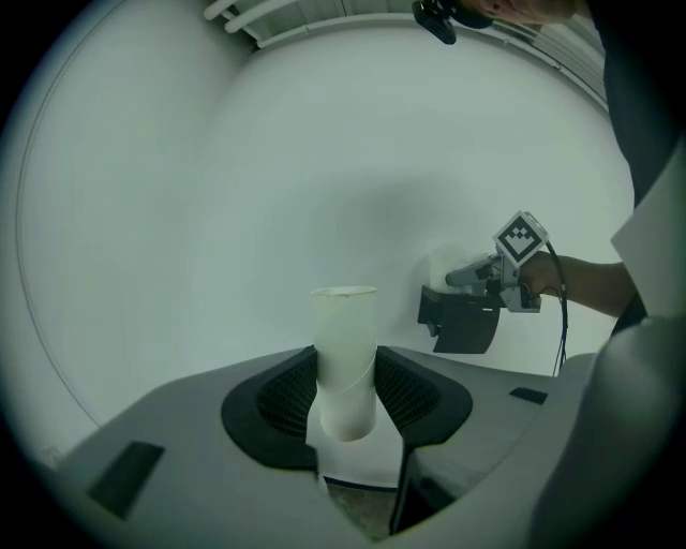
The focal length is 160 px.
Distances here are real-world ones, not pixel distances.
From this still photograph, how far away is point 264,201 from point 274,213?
0.065 meters

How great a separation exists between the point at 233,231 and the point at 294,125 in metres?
0.414

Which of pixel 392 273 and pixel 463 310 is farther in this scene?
pixel 392 273

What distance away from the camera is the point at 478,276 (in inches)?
9.62

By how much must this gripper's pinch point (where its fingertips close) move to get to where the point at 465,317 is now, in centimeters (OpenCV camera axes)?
(23.6, 3.6, 16.4)

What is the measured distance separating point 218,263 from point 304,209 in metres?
0.367

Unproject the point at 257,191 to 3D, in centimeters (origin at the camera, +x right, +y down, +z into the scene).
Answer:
(-27.6, -26.4, 44.9)

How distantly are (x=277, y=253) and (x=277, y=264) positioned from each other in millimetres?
31

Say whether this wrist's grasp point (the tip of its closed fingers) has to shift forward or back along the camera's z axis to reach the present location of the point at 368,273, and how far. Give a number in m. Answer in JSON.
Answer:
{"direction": "forward", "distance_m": 0.288}

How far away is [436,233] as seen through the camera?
362 millimetres

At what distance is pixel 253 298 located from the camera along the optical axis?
45.9 centimetres

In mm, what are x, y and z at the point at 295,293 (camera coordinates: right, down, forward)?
(-135, 54, 434)

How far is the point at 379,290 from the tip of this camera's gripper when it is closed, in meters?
0.296

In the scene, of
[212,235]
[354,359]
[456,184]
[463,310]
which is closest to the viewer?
[354,359]

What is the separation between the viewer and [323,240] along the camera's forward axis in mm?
416

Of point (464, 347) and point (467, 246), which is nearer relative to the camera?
point (464, 347)

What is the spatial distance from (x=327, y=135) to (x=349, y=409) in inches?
23.68

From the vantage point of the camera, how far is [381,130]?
372mm

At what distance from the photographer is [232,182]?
0.469 meters

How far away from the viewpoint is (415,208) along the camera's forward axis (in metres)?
0.370

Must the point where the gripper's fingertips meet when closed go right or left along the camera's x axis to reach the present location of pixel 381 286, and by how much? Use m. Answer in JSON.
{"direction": "right", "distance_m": 0.083}

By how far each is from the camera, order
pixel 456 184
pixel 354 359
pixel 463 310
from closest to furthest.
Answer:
1. pixel 354 359
2. pixel 463 310
3. pixel 456 184

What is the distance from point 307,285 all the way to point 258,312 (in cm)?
18.7

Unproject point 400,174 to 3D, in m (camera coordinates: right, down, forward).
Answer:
(0.147, -0.262, 0.373)

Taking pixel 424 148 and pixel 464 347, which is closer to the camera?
pixel 464 347

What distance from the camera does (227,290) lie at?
0.477m

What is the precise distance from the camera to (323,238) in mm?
416
